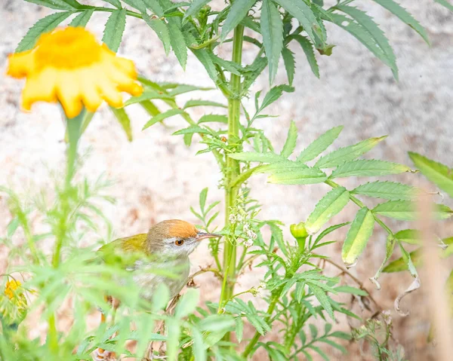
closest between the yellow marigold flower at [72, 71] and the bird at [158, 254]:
yellow marigold flower
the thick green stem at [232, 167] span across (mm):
9
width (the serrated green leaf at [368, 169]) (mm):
9
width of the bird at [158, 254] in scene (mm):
47
